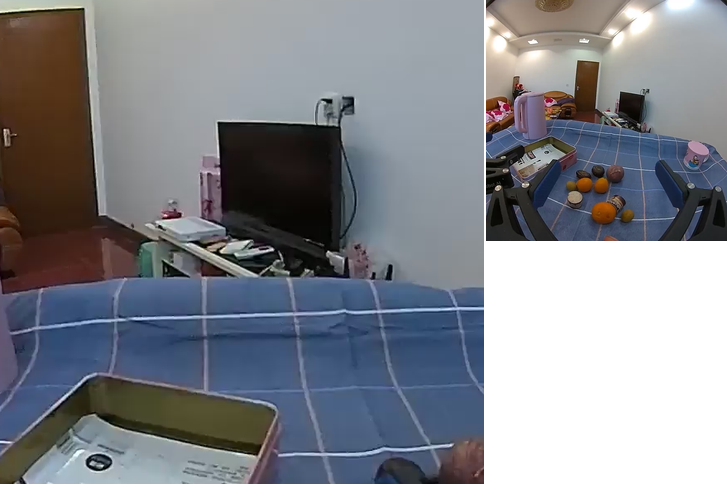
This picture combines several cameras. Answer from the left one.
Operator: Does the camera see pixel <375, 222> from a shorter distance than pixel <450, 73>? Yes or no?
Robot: no
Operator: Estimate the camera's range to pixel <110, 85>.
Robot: around 3.97 metres
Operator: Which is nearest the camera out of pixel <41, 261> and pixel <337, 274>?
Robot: pixel <337, 274>
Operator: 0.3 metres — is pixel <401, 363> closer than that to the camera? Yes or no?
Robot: no
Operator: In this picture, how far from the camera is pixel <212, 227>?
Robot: around 2.36 metres
